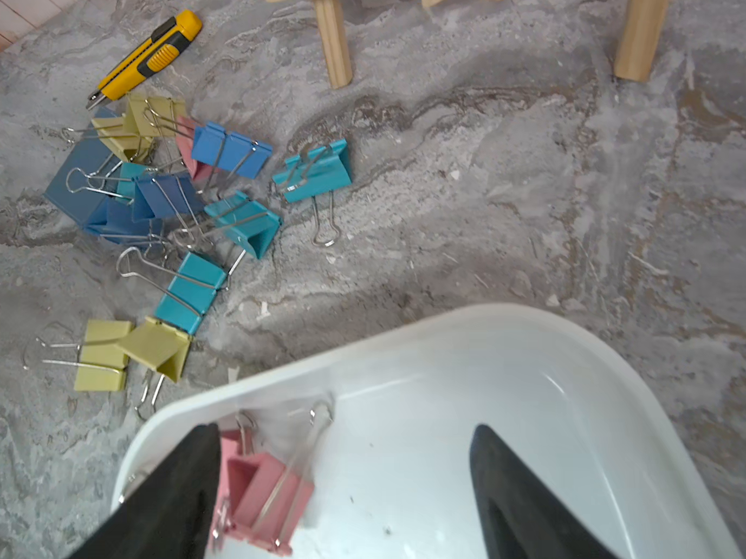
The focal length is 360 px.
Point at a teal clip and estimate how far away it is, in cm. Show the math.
Pixel: (315, 172)
Opposite edges: (276, 186), (348, 161)
Size in the image = √((348 − 276)² + (186 − 161)²) = 76 px
Real size ≈ 5.5 cm
Depth = focal length × real size ÷ size in the image = 360 × 5.5 ÷ 76 = 26.1 cm
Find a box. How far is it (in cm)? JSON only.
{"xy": [464, 394], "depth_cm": 19.4}
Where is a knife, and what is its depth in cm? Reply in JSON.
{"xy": [149, 57], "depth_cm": 38.1}
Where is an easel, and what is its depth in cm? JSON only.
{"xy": [334, 28], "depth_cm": 24.6}
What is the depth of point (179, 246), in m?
0.316
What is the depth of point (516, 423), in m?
0.182
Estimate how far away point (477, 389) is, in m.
0.192
